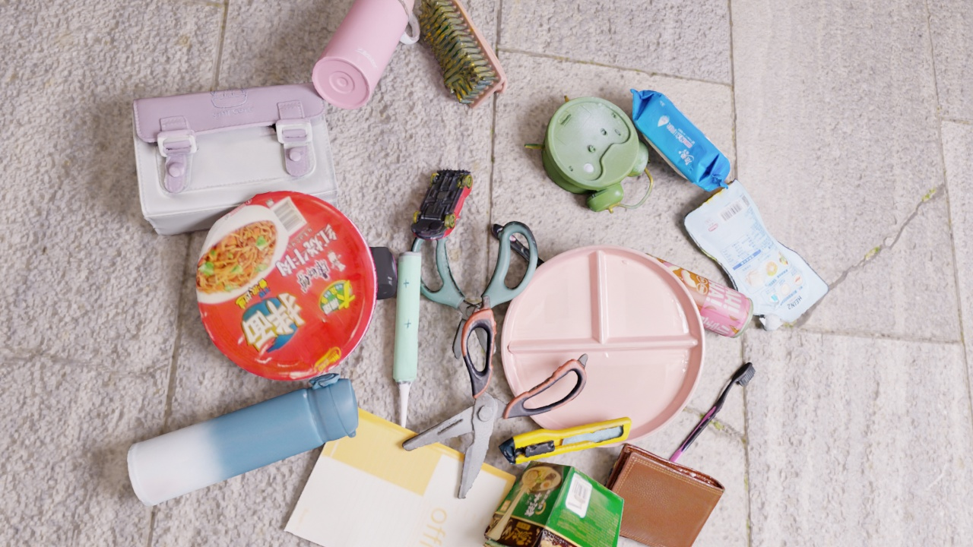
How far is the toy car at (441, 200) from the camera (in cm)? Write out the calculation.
Edge pixels: (457, 169), (426, 239)
Real size across the line of sight ≈ 8.9 cm
Size in pixels = √((457 - 426)² + (239 - 169)²) = 77 px
Focal length ≈ 700 px
Depth = focal length × real size / size in pixels = 700 × 8.9 / 77 = 80.9 cm
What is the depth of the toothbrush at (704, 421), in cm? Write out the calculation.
Edge pixels: (752, 363), (674, 462)
Real size across the line of sight ≈ 15.3 cm
Size in pixels = √((752 - 674)² + (462 - 363)²) = 126 px
Depth = focal length × real size / size in pixels = 700 × 15.3 / 126 = 85.0 cm
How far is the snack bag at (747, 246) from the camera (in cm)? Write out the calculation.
Edge pixels: (708, 198), (802, 314)
Real size across the line of sight ≈ 19.1 cm
Size in pixels = √((802 - 708)² + (314 - 198)²) = 149 px
Depth = focal length × real size / size in pixels = 700 × 19.1 / 149 = 89.7 cm
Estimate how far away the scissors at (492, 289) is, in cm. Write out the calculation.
Edge pixels: (538, 250), (452, 345)
Real size across the line of sight ≈ 14.5 cm
Size in pixels = √((538 - 452)² + (345 - 250)²) = 128 px
Depth = focal length × real size / size in pixels = 700 × 14.5 / 128 = 79.3 cm
